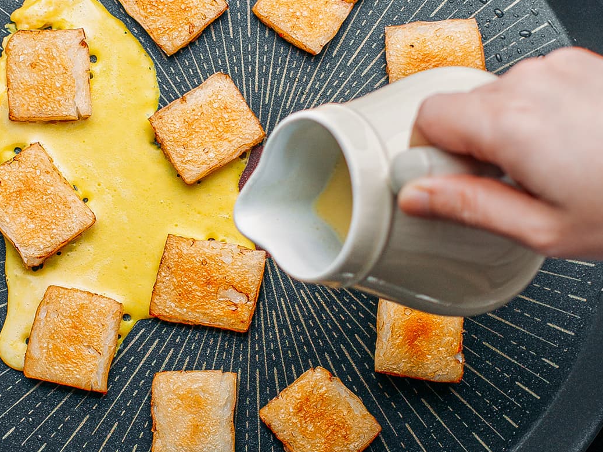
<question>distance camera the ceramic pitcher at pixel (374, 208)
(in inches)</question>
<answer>12.9 inches</answer>
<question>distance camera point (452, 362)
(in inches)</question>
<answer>17.8 inches</answer>
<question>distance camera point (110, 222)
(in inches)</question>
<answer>18.5 inches</answer>
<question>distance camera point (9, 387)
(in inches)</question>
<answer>18.4 inches</answer>
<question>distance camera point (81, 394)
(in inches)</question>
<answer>18.3 inches</answer>
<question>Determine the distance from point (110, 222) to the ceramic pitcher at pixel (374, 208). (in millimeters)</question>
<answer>169 millimeters</answer>
